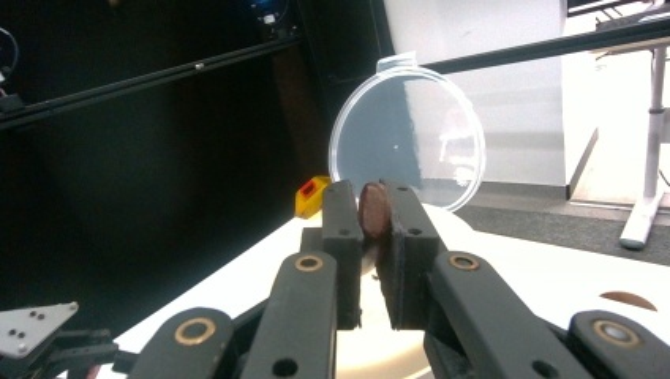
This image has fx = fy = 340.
Query: How much extra depth does the lid at (406, 138) have over the spoon at (375, 209)?
Result: The lid at (406, 138) sits 21.4 cm further back.
Query: How much extra depth does the surface at (642, 250) have over the surface at (26, 210)?
Result: The surface at (642, 250) sits 32.2 cm further back.
Query: How much extra depth does the surface at (48, 242) have over the surface at (525, 245)?
Result: The surface at (48, 242) sits 52.4 cm further back.
Query: How much extra depth does the surface at (533, 138) have over the surface at (557, 24)?
Result: The surface at (533, 138) sits 30.4 cm further back.
Query: How far back from the lens is the surface at (628, 217)?
Result: I'd say 147.7 cm.
Query: What distance separates the spoon at (375, 209) from the lid at (406, 138)?
Result: Looks like 22.7 cm.
